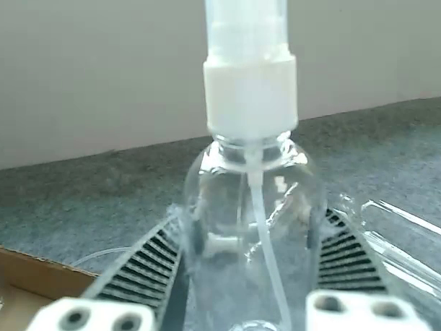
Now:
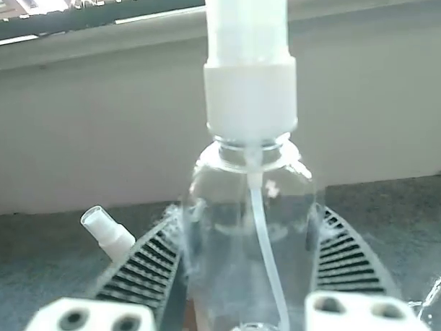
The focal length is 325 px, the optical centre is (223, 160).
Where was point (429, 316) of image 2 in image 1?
hidden
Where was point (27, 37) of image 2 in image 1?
out of view
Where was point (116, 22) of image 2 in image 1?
out of view
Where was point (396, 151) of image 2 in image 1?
hidden
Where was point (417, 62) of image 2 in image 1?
hidden
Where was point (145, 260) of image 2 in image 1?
on the gripper
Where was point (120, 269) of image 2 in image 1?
on the gripper
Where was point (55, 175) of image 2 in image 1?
out of view
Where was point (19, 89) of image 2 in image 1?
out of view
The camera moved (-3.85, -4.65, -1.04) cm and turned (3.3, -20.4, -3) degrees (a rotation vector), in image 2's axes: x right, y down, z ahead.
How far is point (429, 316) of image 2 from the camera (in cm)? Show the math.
Same point in image 1: hidden, so can't triangulate
Depth ~ 27.6 cm
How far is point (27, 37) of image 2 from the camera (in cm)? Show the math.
Same point in image 1: out of view, so can't triangulate
Depth ~ 37.6 cm
